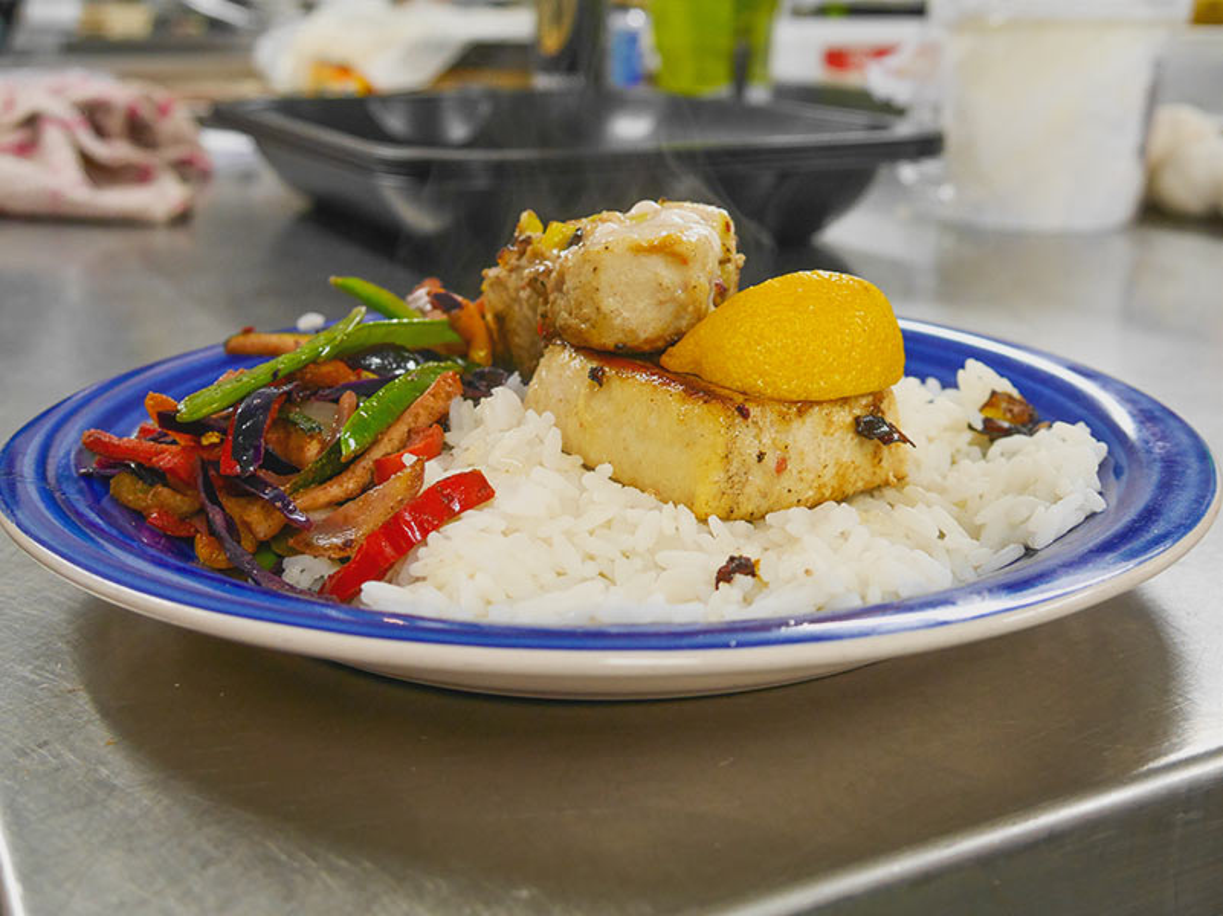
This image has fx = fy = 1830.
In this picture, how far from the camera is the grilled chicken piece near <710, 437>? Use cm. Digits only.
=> 37.8
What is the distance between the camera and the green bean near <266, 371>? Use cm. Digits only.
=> 41.8
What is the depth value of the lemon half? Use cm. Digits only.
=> 38.3
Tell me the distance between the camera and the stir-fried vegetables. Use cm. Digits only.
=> 41.3
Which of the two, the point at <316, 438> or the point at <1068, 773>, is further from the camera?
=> point at <316, 438>
